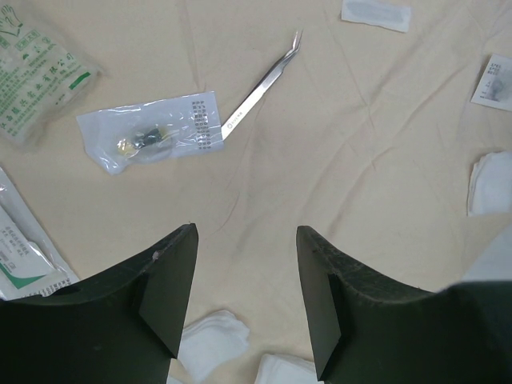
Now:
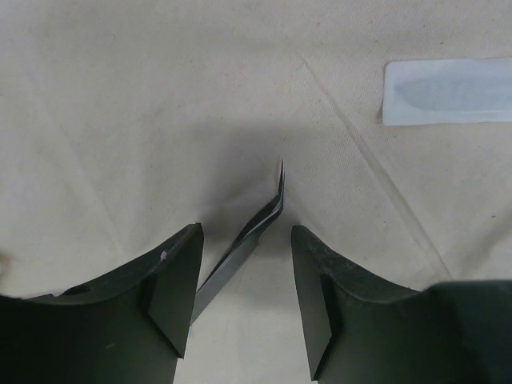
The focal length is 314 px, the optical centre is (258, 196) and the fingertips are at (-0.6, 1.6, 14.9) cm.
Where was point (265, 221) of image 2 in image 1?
[288, 57]
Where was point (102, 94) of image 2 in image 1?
out of view
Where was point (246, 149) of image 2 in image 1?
[280, 20]
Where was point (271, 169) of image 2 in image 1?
[288, 35]
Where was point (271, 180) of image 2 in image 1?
[288, 40]
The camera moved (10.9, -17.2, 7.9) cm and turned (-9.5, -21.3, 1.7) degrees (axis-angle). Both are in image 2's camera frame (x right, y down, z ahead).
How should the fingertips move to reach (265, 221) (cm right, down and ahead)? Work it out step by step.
Match in image 1: (288, 57)
Lens distortion: small
Corrected for the turn = (288, 57) rotated by (9.5, 21.3, -1.7) degrees = (421, -36)
Parallax in y = -36 - 221 = -257 px
Pixels from centre = -36 - 196 = -232 px
Depth = (focal length * move down - pixels from centre * move ahead) / parallax = (314 * (-17.2) - (-232) * 7.9) / (-257) = (-5400.8 - (-1832.8)) / (-257) = -3568 / (-257) = 13.9 cm
Right of the camera = (x - centre x) * depth / focal length = (265 - 258) * 13.9 / 314 = 0.3 cm
Down from the camera = (y - centre y) * depth / focal length = (221 - 196) * 13.9 / 314 = 1.1 cm
From the fingertips = (right, down, depth) - fingertips = (0.3, 1.1, 13.9) - (-0.6, 1.6, 14.9) = (0.9, -0.5, -1.0) cm
Between the fingers? maybe
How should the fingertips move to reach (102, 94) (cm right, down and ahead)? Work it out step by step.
Match in image 1: out of view, so can't triangulate
Estimated depth: about 13.3 cm
Right of the camera = (x - centre x) * depth / focal length = (102 - 258) * 13.3 / 314 = -6.6 cm
Down from the camera = (y - centre y) * depth / focal length = (94 - 196) * 13.3 / 314 = -4.3 cm
From the fingertips = (right, down, depth) - fingertips = (-6.6, -4.3, 13.3) - (-0.6, 1.6, 14.9) = (-6.0, -5.9, -1.6) cm
Between the fingers? no
